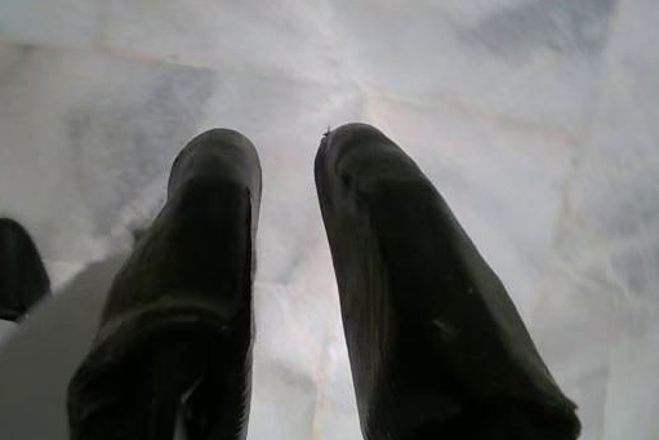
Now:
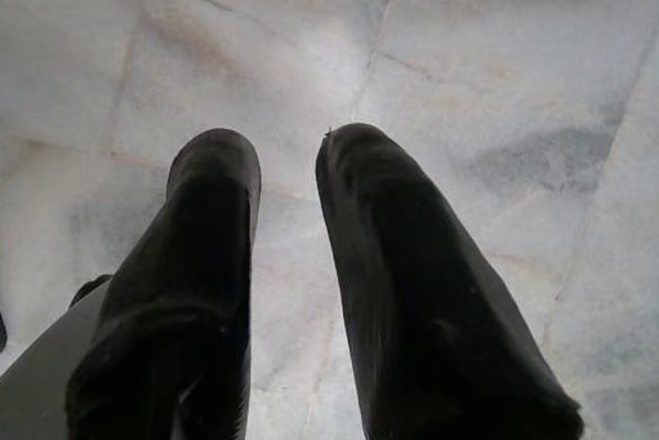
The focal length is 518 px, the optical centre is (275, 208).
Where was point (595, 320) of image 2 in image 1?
[614, 182]
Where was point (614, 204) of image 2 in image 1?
[623, 59]
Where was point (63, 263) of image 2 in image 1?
[67, 170]
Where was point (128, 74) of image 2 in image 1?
out of view
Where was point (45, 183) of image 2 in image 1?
[40, 88]
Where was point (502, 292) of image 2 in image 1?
on the gripper
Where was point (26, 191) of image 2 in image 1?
[21, 98]
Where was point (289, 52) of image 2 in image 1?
out of view
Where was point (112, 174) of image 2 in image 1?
[108, 72]
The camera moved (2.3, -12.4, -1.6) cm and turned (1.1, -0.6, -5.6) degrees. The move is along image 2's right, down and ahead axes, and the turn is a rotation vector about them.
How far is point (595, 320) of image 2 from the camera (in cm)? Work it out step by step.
Match in image 1: (614, 182)
Lens distortion: small
With the camera's turn undone = (614, 182) rotated by (-1.1, 0.6, 5.6) degrees = (622, 225)
Parallax in y = 225 - 320 = -95 px
Pixels from centre = 225 - 208 = 17 px
Depth = (focal length * move down - pixels from centre * move ahead) / parallax = (518 * (-12.4) - 17 * (-1.6)) / (-95) = (-6423.2 - (-27.2)) / (-95) = -6396 / (-95) = 67.3 cm
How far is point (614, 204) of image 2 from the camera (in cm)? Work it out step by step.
Match in image 1: (623, 59)
Lens distortion: small
With the camera's turn undone = (623, 59) rotated by (-1.1, 0.6, 5.6) degrees = (642, 104)
Parallax in y = 104 - 204 = -100 px
Pixels from centre = 104 - 208 = -104 px
Depth = (focal length * move down - pixels from centre * move ahead) / parallax = (518 * (-12.4) - (-104) * (-1.6)) / (-100) = (-6423.2 - 166.4) / (-100) = -6589.6 / (-100) = 65.9 cm
